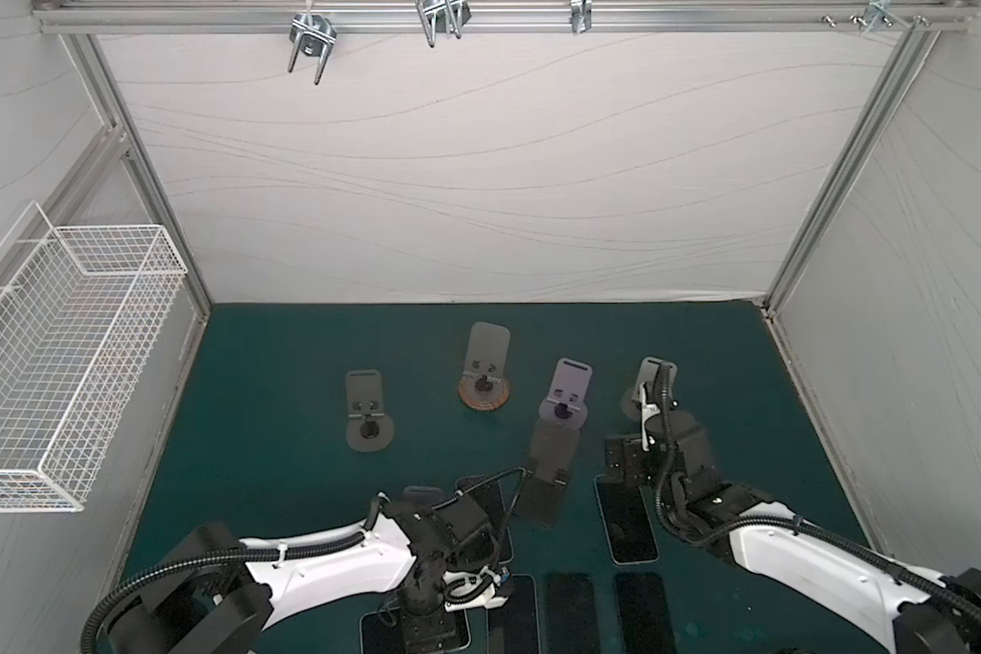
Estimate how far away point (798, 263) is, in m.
1.177
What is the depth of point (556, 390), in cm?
102.2
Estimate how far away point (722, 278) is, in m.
1.247
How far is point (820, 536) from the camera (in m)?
0.559
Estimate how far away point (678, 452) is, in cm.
66.8
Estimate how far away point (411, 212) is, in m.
1.116
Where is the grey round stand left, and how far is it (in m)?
(369, 430), 1.059 m
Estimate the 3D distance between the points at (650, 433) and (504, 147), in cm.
56.8
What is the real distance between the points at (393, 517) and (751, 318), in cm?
95.8
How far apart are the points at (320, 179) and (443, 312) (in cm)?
36.2
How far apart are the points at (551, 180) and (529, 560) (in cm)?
64.1
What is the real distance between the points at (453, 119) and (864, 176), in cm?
70.6
